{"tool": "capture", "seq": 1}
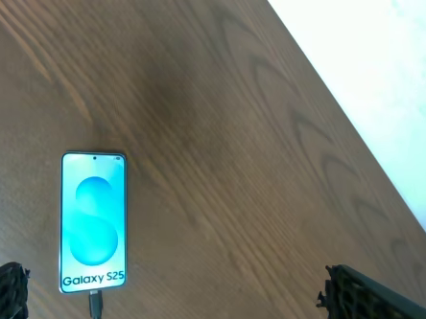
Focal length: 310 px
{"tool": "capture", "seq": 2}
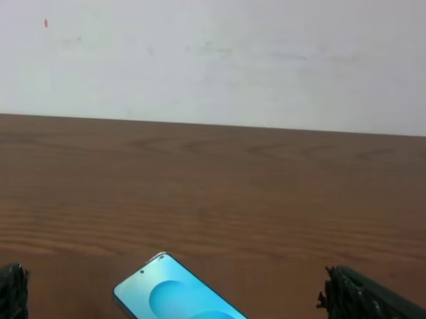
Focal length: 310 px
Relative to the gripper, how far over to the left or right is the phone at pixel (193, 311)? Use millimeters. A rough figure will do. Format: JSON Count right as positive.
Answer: {"right_mm": 15}
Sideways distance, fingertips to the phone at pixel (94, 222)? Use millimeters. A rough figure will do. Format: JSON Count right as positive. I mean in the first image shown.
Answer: {"right_mm": -87}
